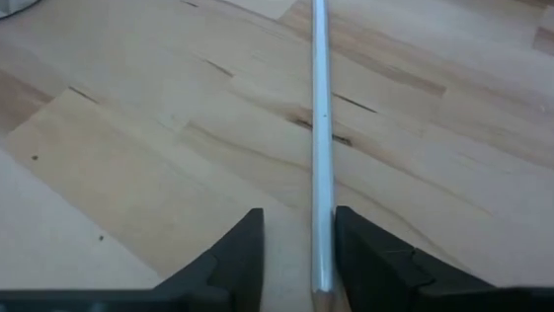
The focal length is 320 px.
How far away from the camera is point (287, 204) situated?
0.097 metres

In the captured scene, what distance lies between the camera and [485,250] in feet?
0.295

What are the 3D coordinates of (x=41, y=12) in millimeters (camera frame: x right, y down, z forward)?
(-106, -65, 142)

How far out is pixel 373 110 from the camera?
0.375 ft

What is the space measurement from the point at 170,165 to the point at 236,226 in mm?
33

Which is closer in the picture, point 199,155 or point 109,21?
point 199,155

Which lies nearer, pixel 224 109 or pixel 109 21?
pixel 224 109

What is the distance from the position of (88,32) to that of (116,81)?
3.4cm

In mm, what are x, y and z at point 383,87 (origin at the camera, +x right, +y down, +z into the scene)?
(39, -25, 119)

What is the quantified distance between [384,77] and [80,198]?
0.113 metres

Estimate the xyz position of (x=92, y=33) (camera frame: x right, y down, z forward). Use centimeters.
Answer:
(-7.9, -5.2, 13.5)

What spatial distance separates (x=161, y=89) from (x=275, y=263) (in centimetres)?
7.6

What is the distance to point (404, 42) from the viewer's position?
13.1 cm

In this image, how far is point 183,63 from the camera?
12.6 cm

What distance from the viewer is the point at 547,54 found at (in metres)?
0.127

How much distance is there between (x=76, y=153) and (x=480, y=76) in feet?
0.484

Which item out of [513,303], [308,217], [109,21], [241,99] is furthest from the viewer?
[109,21]

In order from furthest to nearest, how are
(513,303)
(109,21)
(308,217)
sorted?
1. (109,21)
2. (308,217)
3. (513,303)

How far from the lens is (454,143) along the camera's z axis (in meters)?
0.107

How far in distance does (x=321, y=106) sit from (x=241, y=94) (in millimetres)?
29

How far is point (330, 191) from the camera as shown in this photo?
0.099 metres

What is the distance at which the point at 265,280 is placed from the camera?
8.6 cm

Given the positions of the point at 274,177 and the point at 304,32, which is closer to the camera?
the point at 274,177
